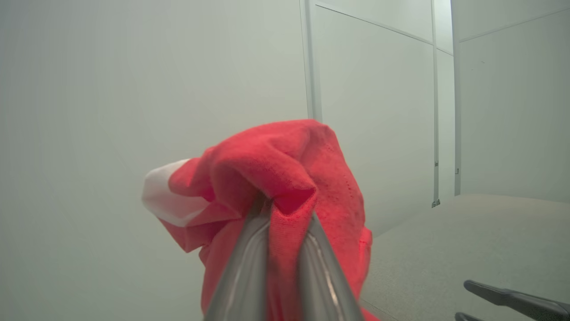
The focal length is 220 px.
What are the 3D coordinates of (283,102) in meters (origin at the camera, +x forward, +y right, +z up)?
(0.773, -0.006, 0.238)

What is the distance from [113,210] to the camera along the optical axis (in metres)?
0.517

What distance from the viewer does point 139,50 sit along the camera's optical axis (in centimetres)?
52.1

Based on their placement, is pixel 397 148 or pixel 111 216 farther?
pixel 397 148

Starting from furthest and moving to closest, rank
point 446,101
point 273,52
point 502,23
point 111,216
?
1. point 446,101
2. point 502,23
3. point 273,52
4. point 111,216

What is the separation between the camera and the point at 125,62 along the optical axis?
1.665 feet

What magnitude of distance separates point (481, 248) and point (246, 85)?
2.695ft

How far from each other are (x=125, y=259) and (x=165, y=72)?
0.493 m

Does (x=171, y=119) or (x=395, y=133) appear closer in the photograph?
(x=171, y=119)

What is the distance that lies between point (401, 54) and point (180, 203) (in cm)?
138.7

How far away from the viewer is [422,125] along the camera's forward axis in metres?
1.311

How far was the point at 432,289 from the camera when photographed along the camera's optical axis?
1.466ft

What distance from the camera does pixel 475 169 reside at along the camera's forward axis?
47.82 inches

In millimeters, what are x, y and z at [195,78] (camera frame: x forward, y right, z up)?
(600, -251, 254)

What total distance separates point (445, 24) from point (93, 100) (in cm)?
181.0

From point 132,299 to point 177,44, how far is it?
2.253ft

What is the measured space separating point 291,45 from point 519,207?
1.101 meters

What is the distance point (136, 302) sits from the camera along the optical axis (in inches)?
21.95

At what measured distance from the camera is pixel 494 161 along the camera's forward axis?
3.717ft

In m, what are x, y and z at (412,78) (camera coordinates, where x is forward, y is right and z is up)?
(1.214, 0.723, 0.515)

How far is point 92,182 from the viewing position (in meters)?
0.491

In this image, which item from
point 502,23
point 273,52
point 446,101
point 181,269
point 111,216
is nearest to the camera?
point 111,216

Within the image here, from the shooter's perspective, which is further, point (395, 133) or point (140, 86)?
point (395, 133)
